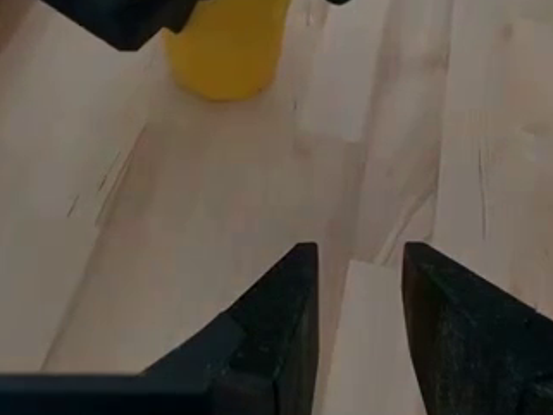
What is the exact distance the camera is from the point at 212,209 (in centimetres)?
32.5

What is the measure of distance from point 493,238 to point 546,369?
28.0 centimetres

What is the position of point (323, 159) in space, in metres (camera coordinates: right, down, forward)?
(0.029, -0.030, 0.343)

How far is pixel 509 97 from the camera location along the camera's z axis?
370 mm

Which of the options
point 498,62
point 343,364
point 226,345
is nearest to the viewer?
point 226,345

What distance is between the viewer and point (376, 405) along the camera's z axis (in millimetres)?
279

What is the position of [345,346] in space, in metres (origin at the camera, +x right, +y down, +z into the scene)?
(0.036, 0.072, 0.292)

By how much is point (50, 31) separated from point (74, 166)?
0.367 ft

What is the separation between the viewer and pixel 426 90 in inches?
14.58

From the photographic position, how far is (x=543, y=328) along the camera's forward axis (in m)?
0.069

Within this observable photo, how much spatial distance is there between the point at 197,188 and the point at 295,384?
0.863 ft

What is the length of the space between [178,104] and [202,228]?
3.50 inches

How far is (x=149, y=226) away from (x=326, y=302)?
0.352 ft

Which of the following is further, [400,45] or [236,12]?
[400,45]

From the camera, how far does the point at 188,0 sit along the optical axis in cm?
19.6

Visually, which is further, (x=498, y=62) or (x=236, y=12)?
(x=498, y=62)

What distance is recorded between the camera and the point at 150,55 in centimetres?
37.6

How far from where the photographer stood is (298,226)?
12.67 inches

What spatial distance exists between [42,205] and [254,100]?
0.461 feet

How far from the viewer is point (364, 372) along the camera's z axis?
287 millimetres

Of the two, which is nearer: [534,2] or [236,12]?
[236,12]

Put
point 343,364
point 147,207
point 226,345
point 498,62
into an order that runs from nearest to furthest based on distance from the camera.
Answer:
point 226,345 < point 343,364 < point 147,207 < point 498,62

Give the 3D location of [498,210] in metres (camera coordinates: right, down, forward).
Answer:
(0.135, 0.002, 0.330)
